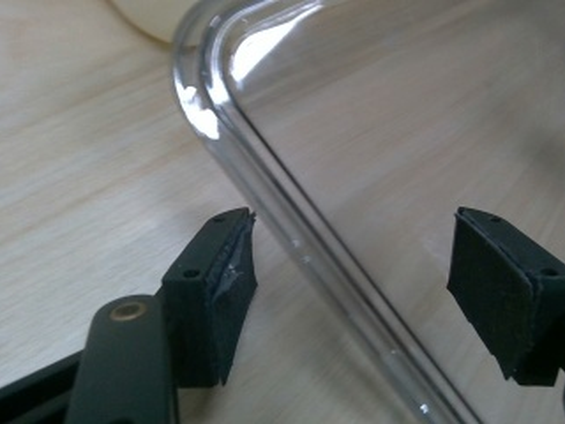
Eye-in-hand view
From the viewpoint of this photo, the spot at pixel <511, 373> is 3 in away.
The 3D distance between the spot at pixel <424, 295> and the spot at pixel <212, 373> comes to 3 in.
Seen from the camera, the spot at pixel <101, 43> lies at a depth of 5 in.
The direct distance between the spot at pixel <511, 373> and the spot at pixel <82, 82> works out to 5 in.
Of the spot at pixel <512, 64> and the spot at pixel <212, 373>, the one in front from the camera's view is the spot at pixel <212, 373>.
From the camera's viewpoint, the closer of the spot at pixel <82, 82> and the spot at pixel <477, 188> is the spot at pixel <82, 82>.
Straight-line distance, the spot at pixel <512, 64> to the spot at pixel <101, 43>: 8 in.
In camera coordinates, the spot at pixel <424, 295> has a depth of 5 in.
